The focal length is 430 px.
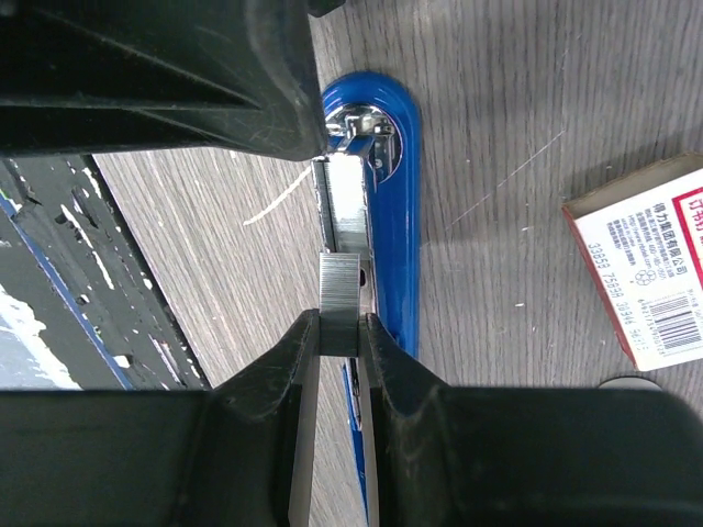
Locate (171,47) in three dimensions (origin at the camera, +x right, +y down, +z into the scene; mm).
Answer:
(-27, -34, 65)

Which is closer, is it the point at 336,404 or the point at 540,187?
the point at 540,187

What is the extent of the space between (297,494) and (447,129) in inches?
4.57

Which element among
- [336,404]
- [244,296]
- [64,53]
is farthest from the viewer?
[336,404]

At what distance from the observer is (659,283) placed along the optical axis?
0.440 ft

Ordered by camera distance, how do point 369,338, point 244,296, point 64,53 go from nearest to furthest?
point 64,53
point 369,338
point 244,296

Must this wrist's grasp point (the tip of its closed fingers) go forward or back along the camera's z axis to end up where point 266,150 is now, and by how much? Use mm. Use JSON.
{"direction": "back", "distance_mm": 40}

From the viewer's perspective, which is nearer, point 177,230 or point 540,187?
point 540,187

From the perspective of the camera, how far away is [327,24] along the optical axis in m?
0.133

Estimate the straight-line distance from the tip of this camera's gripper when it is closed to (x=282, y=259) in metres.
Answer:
0.053

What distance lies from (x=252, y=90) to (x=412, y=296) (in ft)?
0.380

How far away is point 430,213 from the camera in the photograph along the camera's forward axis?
0.160m

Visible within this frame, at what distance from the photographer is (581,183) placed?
0.140 metres

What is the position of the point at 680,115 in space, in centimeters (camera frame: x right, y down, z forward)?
(9.6, -4.4, 12.3)

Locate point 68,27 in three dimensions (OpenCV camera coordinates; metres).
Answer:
(-0.039, -0.034, 0.060)

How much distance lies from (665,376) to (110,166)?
0.814 ft

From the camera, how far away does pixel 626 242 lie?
0.425 ft

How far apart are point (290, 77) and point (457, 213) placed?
98 mm

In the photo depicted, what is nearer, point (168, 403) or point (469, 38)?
point (168, 403)

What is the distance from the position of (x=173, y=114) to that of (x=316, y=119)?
0.030 meters

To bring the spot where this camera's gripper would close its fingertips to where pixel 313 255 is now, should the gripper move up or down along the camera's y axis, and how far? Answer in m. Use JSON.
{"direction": "up", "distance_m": 0.023}

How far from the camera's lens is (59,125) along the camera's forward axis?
0.077m

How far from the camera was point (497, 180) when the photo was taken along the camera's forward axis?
147 millimetres

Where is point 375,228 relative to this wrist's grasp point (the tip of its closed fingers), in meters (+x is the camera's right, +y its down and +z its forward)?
(0.013, -0.032, 0.006)

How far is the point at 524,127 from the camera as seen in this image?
0.443ft

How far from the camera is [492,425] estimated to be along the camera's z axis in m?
0.033

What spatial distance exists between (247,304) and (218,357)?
5.0cm
